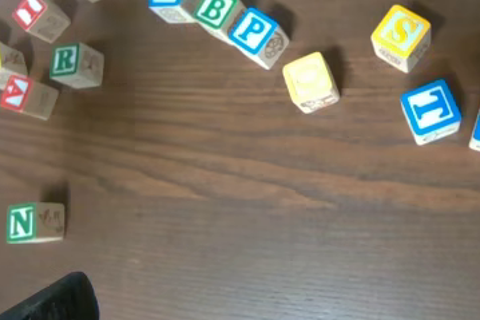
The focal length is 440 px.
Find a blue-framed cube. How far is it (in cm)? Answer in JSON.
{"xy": [432, 114], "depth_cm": 27.3}
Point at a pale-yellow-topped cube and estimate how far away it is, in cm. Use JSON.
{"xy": [310, 83], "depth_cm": 30.2}
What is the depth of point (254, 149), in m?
0.336
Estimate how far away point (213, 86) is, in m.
0.357
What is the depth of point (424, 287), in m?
0.282
